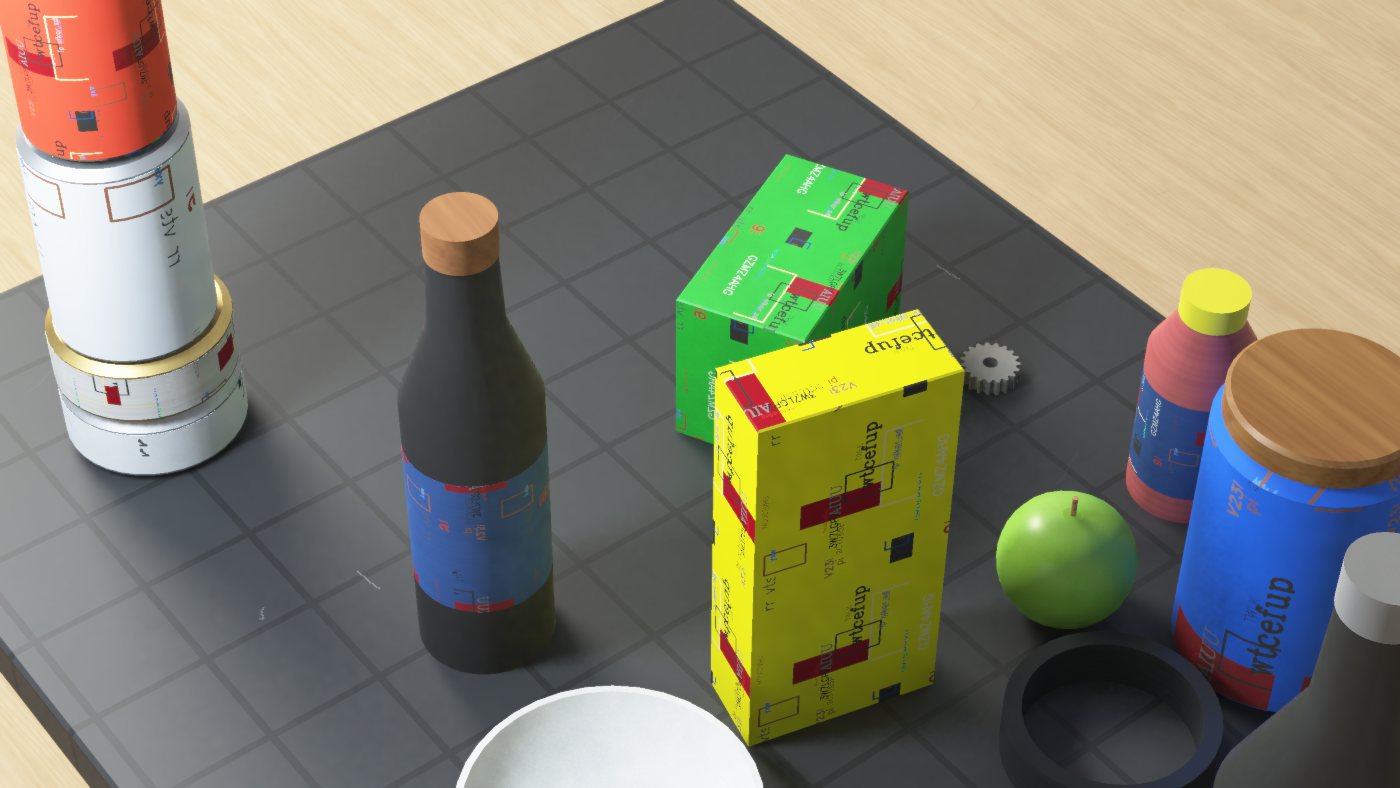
Depth to the box @ (788, 277), please.
122.4cm

What is the depth value of the can @ (123, 247)?
114.9cm

Which is nearer in depth, the surface at (1203, 49) or the gear @ (990, 368)?
The gear @ (990, 368)

Quick one: depth of the surface at (96, 445)?
123.5cm

